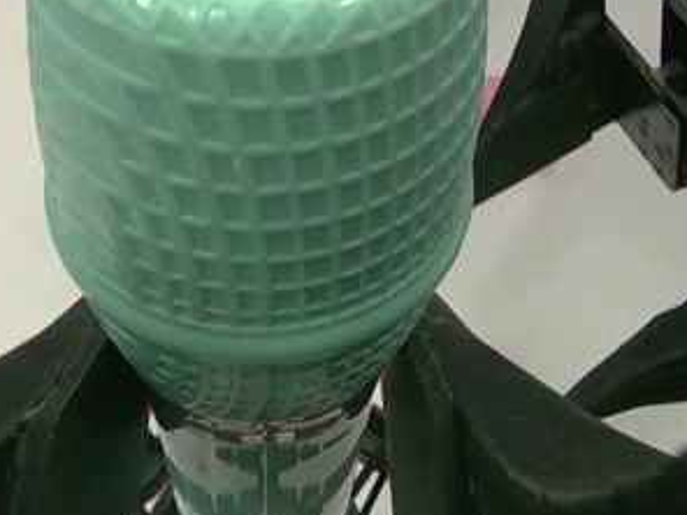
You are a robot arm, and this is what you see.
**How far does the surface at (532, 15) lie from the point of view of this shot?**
Its depth is about 30.5 cm.

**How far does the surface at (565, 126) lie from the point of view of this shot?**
Its depth is about 33.8 cm.

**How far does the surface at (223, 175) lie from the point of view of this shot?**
Its depth is about 6.8 cm.

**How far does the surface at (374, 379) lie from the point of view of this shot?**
Its depth is about 10.7 cm.

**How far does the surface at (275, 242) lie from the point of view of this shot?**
Its depth is about 7.4 cm.

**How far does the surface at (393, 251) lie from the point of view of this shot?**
Its depth is about 8.0 cm.

